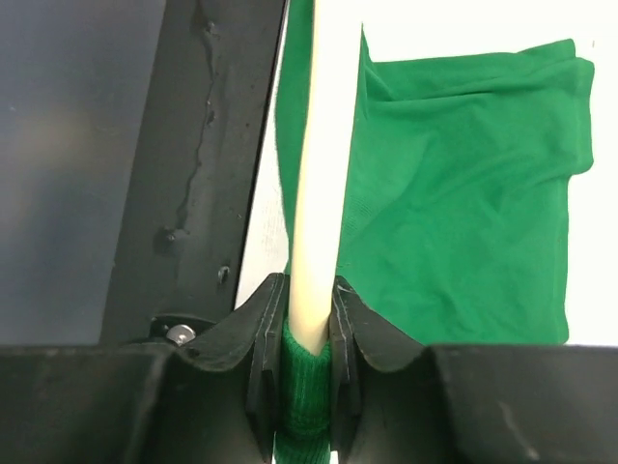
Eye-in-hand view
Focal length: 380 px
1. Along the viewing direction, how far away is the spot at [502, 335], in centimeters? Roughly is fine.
38 centimeters
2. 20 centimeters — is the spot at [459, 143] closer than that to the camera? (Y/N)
N
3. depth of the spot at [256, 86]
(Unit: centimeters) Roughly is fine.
42 centimeters
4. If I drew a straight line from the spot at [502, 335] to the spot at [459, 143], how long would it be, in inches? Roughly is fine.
8 inches
